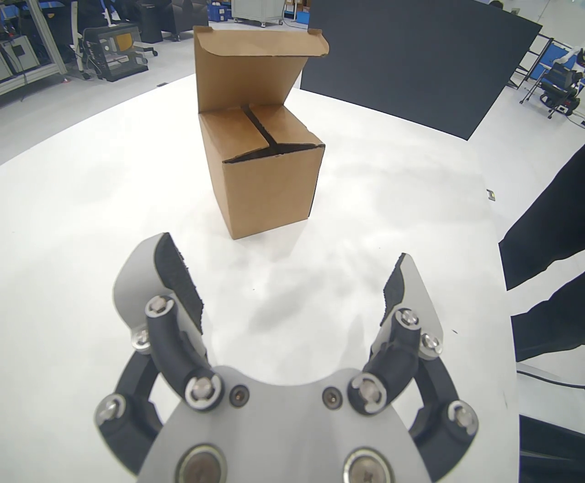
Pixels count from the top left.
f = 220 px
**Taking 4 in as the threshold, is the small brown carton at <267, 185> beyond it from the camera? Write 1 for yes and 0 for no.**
1

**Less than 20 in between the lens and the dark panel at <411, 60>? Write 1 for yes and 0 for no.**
0

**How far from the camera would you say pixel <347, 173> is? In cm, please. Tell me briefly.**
From the lens, pixel <347, 173> is about 29.0 cm away.

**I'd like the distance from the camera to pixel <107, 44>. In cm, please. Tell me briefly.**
The range from the camera to pixel <107, 44> is 197.6 cm.

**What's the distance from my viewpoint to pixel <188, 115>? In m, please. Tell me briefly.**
Looking through the camera, pixel <188, 115> is about 0.355 m away.

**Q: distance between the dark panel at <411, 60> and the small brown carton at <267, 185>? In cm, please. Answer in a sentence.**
The estimated distance from the small brown carton at <267, 185> to the dark panel at <411, 60> is 95.0 cm.

